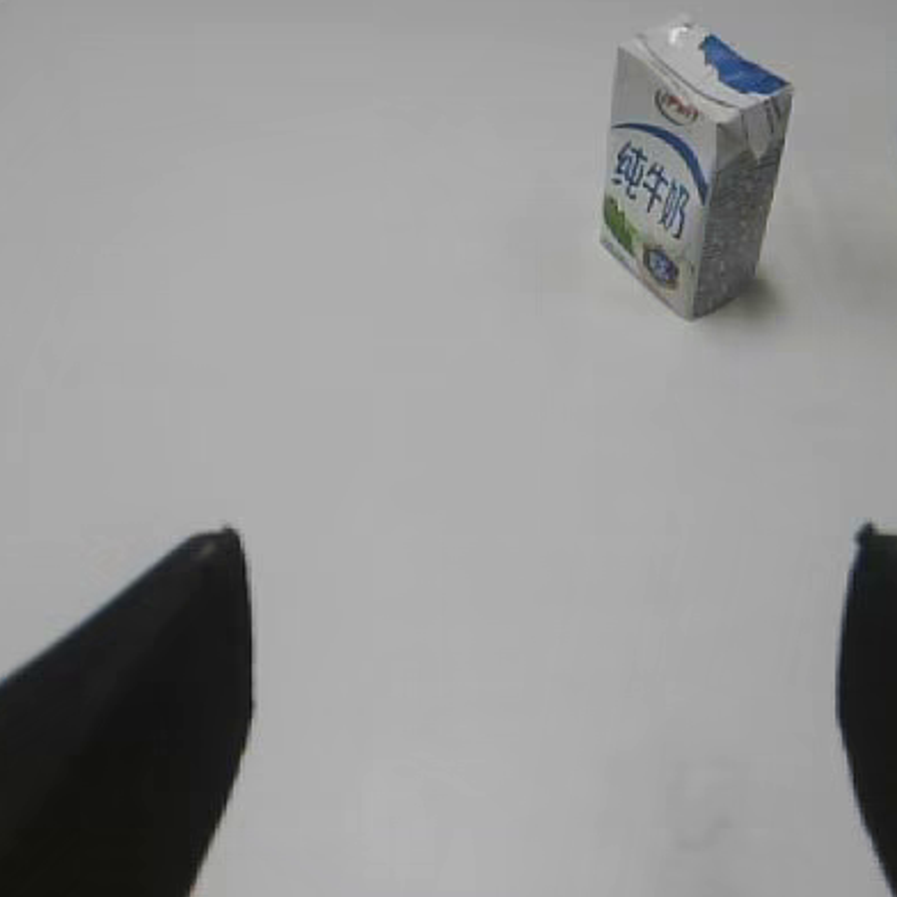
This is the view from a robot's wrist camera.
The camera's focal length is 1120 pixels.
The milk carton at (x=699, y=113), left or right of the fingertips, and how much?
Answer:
6 centimetres to the right
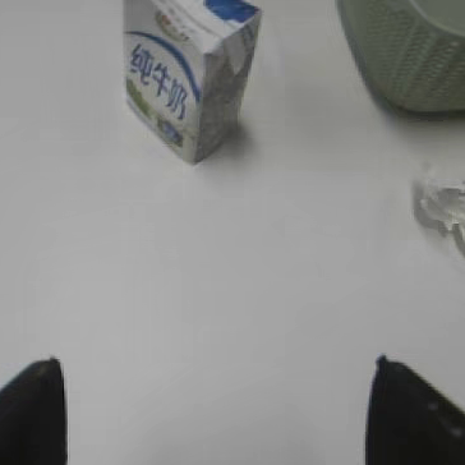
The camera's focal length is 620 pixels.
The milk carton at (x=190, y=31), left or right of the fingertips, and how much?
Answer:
1 centimetre to the left
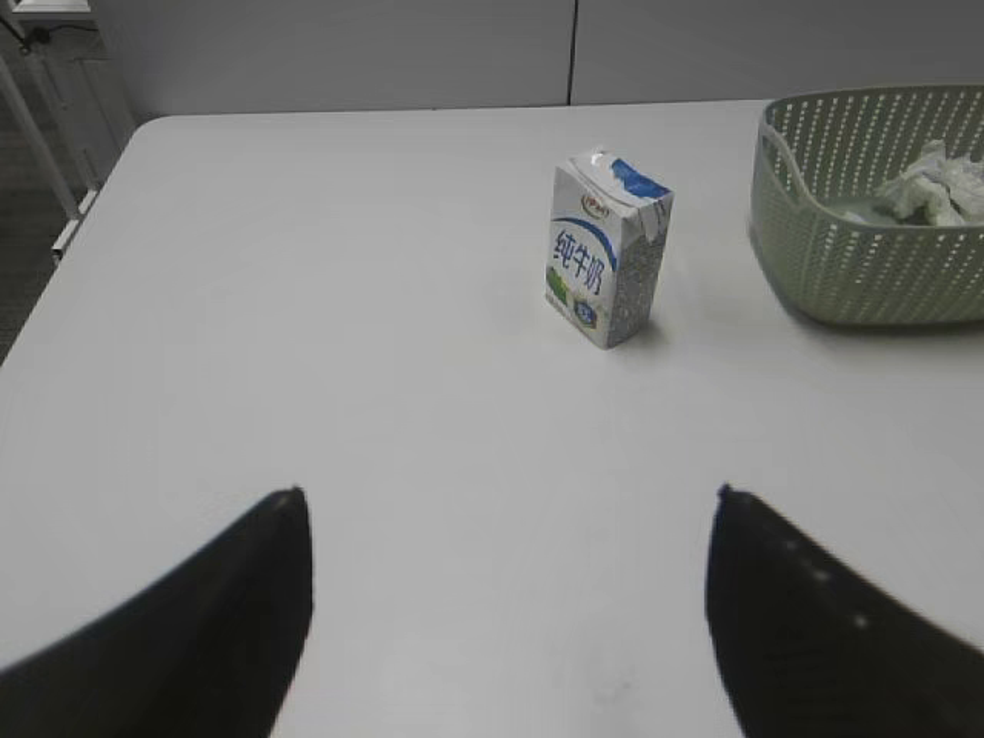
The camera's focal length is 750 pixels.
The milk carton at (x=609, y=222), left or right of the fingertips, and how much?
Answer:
6 centimetres to the right
